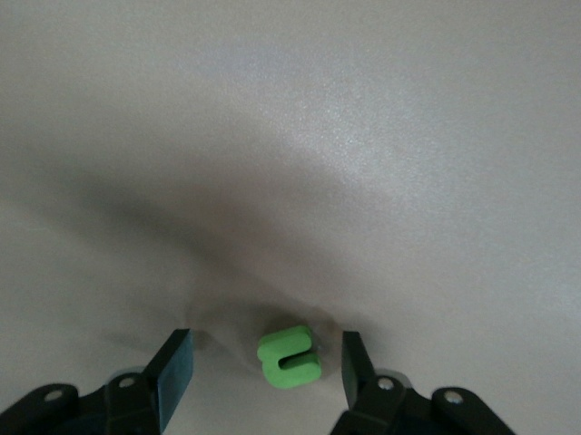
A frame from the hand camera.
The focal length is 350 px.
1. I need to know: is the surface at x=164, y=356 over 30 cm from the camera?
No.
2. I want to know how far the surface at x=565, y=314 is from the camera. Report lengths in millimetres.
162 mm.
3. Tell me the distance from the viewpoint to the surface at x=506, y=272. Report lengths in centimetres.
16 cm.
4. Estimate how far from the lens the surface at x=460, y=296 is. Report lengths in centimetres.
16 cm.
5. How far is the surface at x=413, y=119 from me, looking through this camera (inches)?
6 in.
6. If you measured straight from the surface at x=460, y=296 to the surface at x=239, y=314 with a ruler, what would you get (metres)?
0.10 m.
